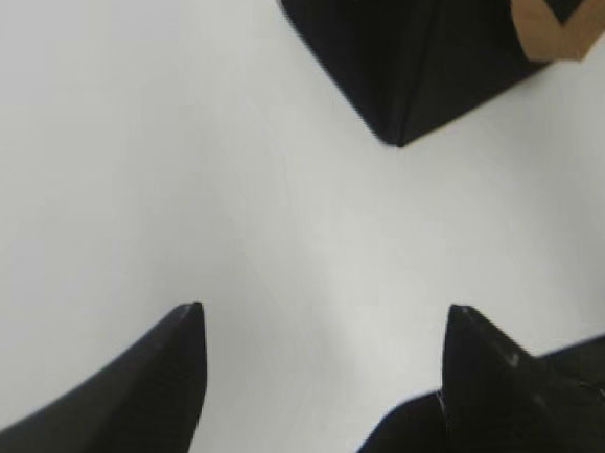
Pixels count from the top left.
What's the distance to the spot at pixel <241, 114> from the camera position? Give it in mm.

350 mm

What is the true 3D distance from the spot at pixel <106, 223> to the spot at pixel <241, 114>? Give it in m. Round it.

0.11 m

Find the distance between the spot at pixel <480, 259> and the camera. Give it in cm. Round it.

32 cm

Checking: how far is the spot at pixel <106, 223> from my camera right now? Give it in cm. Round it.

33 cm

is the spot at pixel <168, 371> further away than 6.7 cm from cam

yes

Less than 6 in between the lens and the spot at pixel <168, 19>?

no

